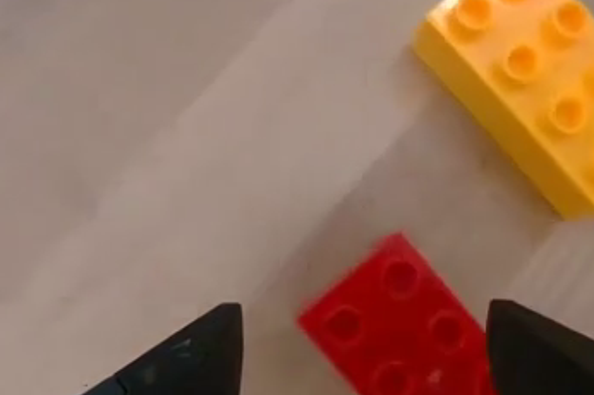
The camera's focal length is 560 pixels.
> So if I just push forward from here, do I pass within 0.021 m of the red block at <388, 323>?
Yes.
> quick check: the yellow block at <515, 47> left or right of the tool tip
right
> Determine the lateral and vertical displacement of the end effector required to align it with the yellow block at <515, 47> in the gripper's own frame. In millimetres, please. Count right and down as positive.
[36, -52]
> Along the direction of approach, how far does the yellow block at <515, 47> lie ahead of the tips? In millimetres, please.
37
